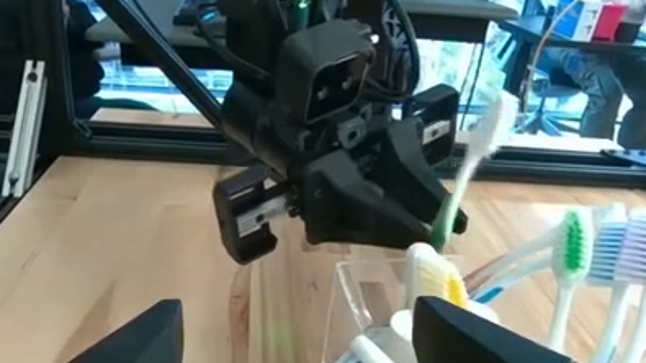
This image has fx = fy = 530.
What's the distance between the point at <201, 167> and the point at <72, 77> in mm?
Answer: 175 mm
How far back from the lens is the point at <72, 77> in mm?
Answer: 570 mm
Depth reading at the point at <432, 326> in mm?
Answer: 97 mm
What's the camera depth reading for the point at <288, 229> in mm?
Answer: 495 mm
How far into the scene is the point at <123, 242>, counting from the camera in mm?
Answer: 440 mm
